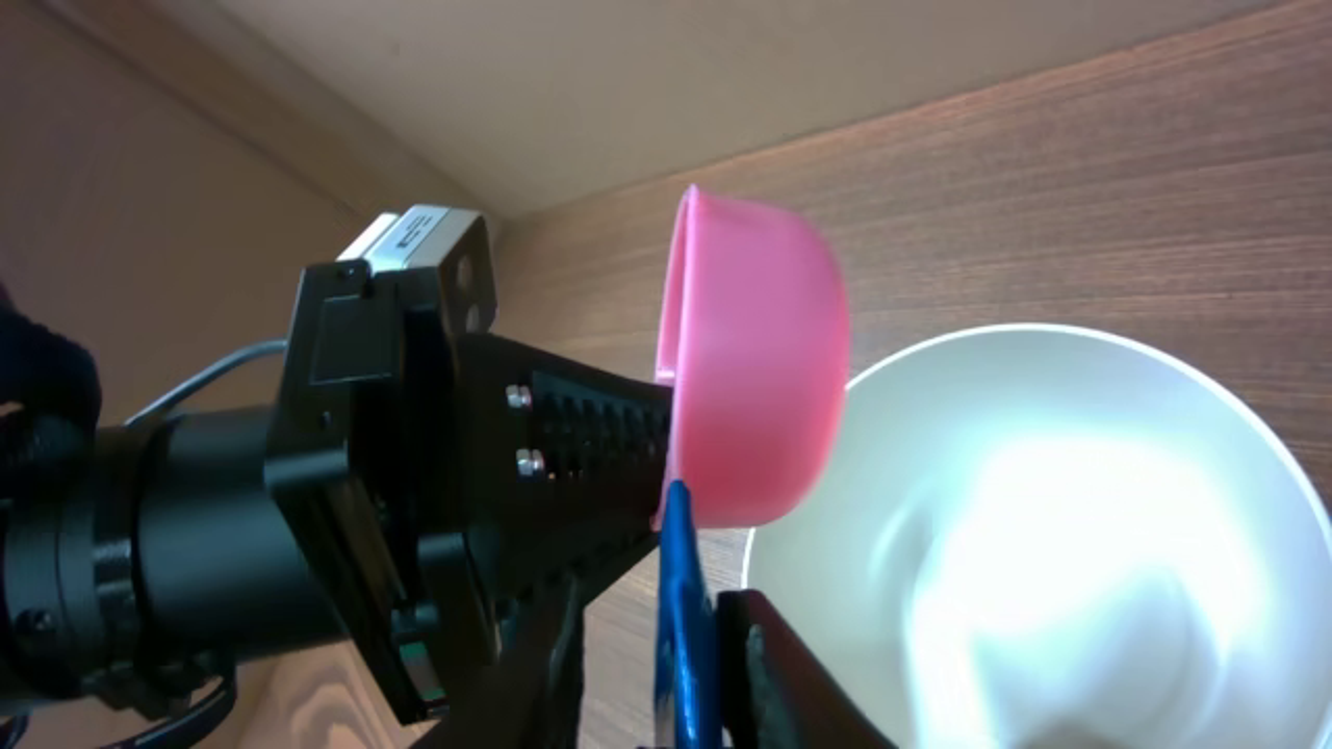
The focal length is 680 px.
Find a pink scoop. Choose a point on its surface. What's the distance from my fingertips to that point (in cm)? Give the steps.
Where the fingertips would meet: pixel (657, 621), depth ≈ 9.5 cm
Pink scoop: pixel (756, 319), depth ≈ 12.7 cm
Ahead = object depth - fingertip depth = 12.7 - 9.5 = 3.2 cm
Right of the fingertips ≈ 1.9 cm
Down from the fingertips ≈ -4.5 cm
Straight-line distance = sqrt(ahead^2 + right^2 + down^2) = sqrt(3.2^2 + 1.9^2 + (-4.5)^2) = 5.8 cm
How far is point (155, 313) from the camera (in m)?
0.691
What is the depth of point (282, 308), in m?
0.763
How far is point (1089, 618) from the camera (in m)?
0.231
